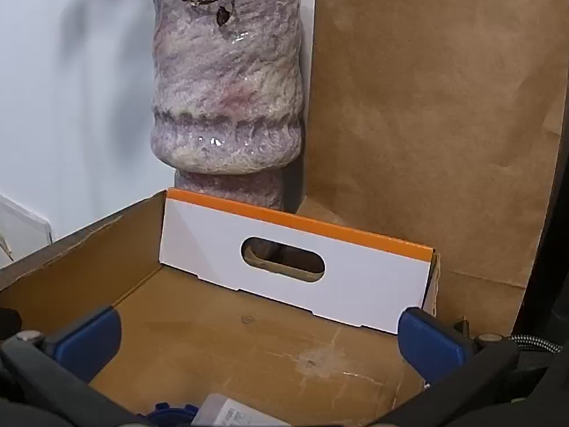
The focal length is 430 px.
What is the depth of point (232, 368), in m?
0.276
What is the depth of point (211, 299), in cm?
34.6
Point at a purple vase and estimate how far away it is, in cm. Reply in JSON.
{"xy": [227, 93], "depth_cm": 31.3}
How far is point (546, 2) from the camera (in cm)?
22.4
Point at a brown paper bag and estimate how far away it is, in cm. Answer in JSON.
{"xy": [438, 122], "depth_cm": 28.6}
